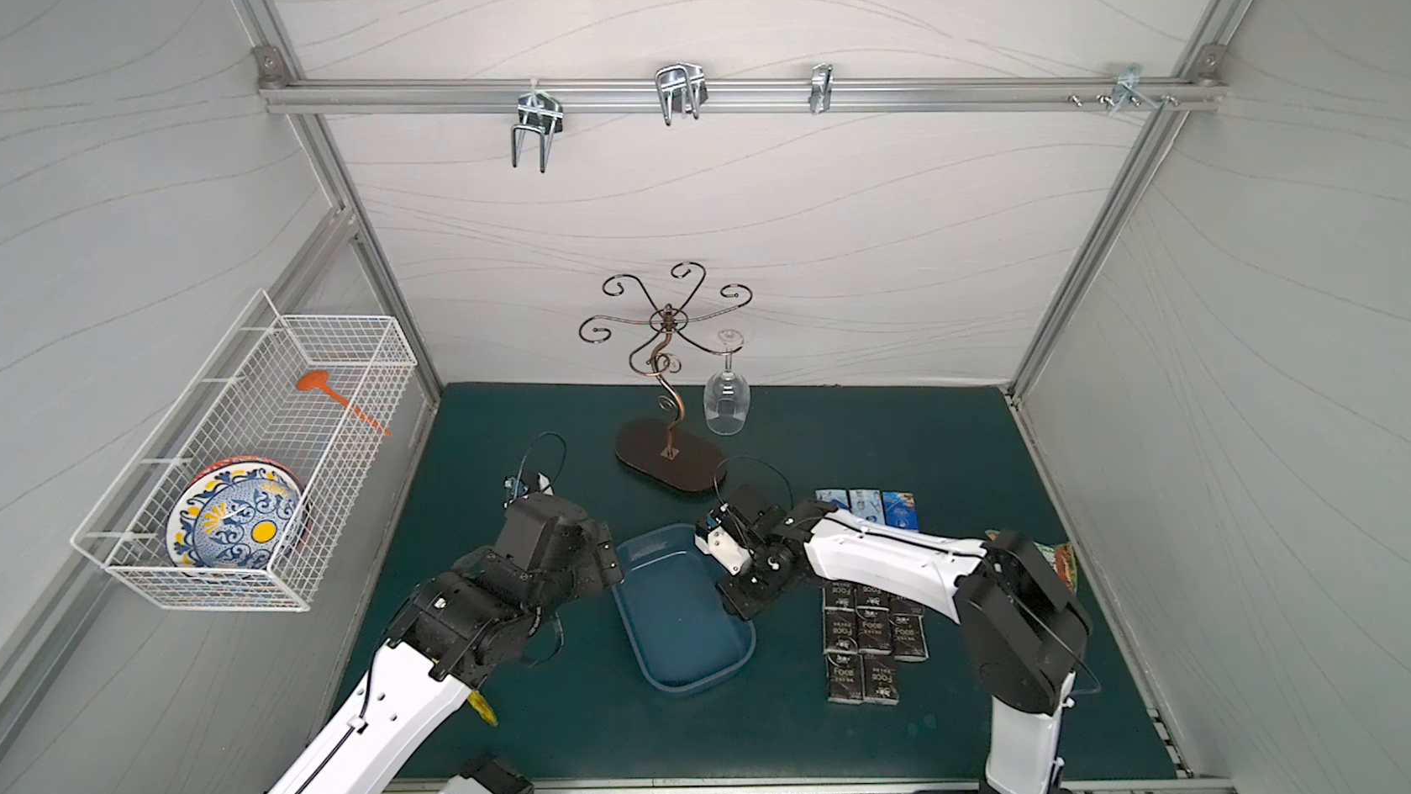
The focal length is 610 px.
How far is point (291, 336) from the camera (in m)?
0.787
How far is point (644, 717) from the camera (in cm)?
83.8
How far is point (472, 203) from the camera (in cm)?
95.5
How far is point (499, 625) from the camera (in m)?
0.483
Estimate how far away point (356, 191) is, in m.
0.939
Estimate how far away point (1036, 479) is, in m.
1.108
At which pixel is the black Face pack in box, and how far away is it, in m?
(845, 678), 0.853 m
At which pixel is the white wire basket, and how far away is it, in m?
(248, 489), 0.633 m
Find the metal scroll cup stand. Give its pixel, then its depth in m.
(652, 451), 1.106 m
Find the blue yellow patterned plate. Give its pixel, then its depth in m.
(239, 512), 0.636 m
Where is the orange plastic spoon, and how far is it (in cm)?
(318, 379), 79.6 cm
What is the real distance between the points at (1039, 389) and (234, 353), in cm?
132.1
